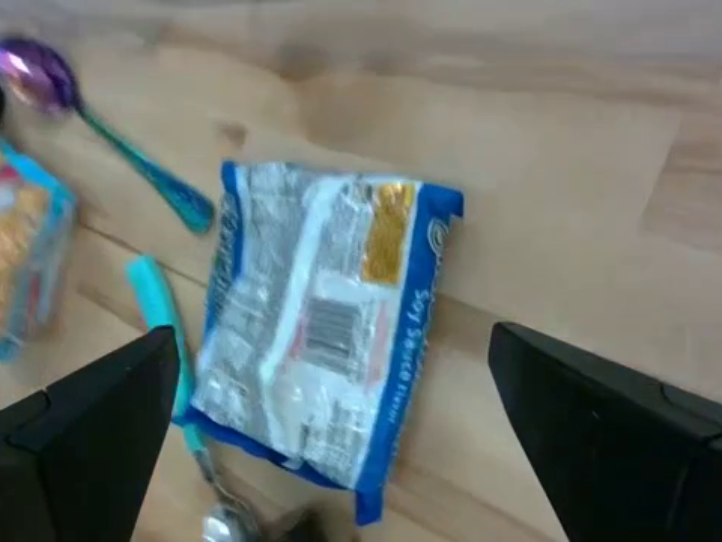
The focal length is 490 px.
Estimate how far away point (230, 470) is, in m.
0.26
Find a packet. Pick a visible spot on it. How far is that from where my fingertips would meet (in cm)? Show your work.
Where the fingertips would meet: pixel (349, 351), depth ≈ 10.9 cm
Packet: pixel (331, 235), depth ≈ 18.9 cm
Ahead = object depth - fingertip depth = 18.9 - 10.9 = 8.0 cm
Right of the fingertips ≈ 0.1 cm
Down from the fingertips ≈ -3.1 cm
Distance = √(ahead² + right² + down²) = √(8.0² + 0.1² + (-3.1)²) = 8.6 cm
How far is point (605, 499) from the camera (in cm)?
8.0
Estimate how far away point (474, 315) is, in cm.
19.3
